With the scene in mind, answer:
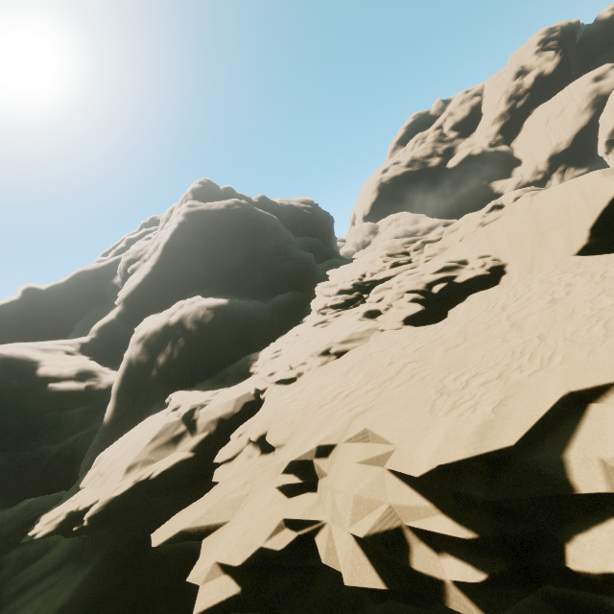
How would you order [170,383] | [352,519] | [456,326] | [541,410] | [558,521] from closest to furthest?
[558,521]
[541,410]
[352,519]
[456,326]
[170,383]

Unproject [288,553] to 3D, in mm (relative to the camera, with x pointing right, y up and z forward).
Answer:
(-233, -3067, 3826)

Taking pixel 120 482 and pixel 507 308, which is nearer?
pixel 507 308

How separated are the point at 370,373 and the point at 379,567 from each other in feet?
14.4

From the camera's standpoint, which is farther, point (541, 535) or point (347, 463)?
point (347, 463)

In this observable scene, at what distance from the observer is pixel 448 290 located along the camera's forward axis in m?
12.2

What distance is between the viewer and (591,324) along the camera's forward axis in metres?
3.38

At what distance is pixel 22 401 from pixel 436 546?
1130 inches

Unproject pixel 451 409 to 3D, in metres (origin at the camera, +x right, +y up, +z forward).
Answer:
(1.43, -1.01, 3.04)

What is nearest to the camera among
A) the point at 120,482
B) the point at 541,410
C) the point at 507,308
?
the point at 541,410

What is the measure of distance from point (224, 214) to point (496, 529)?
42765 mm

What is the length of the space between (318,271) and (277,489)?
3577 cm

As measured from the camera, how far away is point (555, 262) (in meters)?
8.21

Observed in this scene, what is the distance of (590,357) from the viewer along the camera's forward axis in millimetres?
2818

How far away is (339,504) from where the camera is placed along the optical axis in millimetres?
3250

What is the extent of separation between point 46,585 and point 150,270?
2738 cm

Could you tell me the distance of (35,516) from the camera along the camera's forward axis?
59.2 feet

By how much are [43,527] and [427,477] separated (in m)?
19.3

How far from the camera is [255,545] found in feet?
12.4

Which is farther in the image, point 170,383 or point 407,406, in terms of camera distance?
point 170,383

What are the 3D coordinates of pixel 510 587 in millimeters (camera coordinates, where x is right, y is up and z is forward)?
(1390, -1914, 2094)

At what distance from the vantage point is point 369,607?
3.30 metres

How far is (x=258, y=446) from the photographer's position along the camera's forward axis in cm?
779
